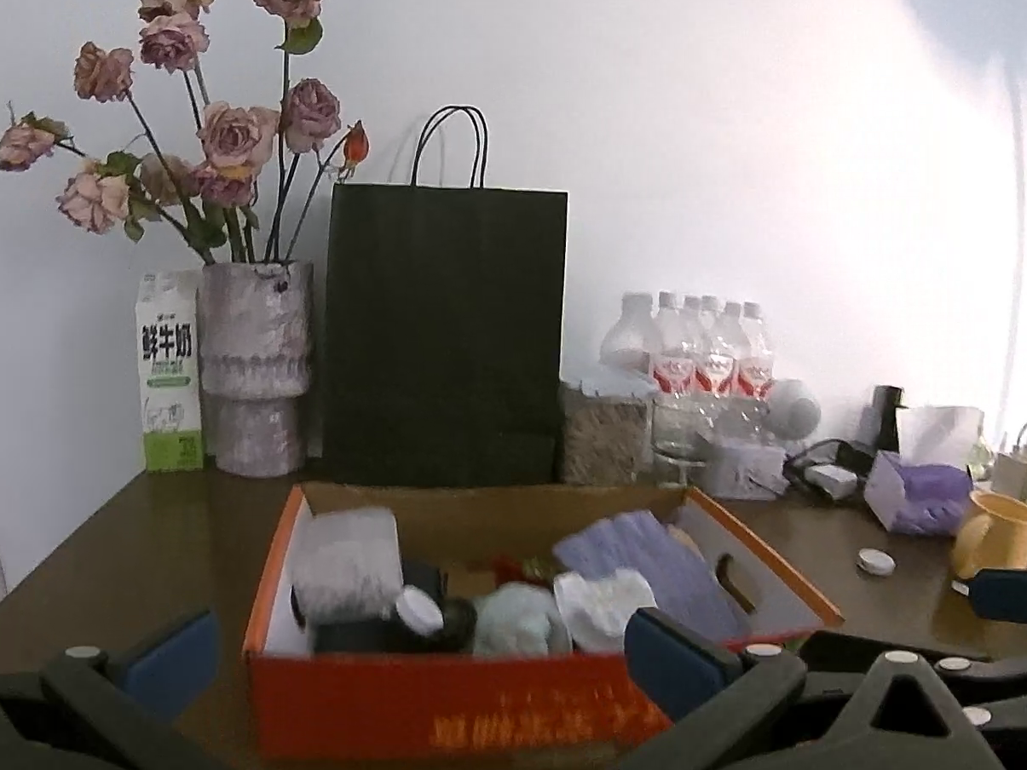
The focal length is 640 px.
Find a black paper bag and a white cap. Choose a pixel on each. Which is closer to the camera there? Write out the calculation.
Black paper bag: pixel (442, 336), depth ~ 67.1 cm
White cap: pixel (419, 611), depth ~ 36.2 cm
Compare the depths: 36.2 < 67.1
Closer to the camera: white cap
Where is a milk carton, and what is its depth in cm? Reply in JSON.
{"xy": [170, 389], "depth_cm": 70.1}
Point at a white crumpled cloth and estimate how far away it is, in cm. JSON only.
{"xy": [599, 601], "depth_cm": 36.2}
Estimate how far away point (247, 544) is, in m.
0.56
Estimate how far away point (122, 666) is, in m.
0.10
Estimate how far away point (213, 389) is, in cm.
68.3
